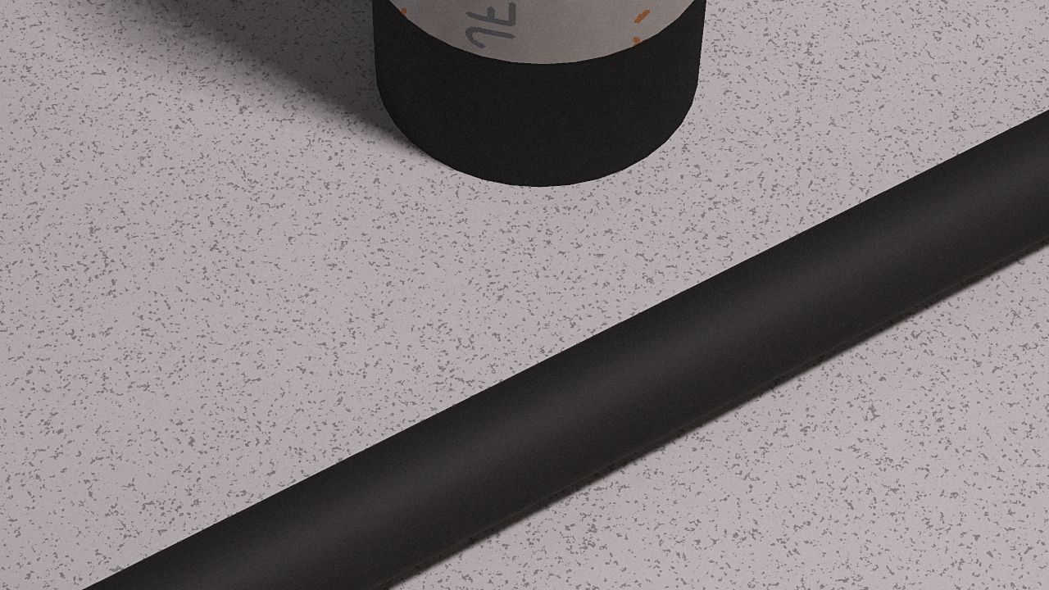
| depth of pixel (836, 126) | 541 mm |
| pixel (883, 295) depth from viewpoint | 487 mm |
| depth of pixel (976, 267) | 500 mm |
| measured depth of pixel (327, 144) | 536 mm |
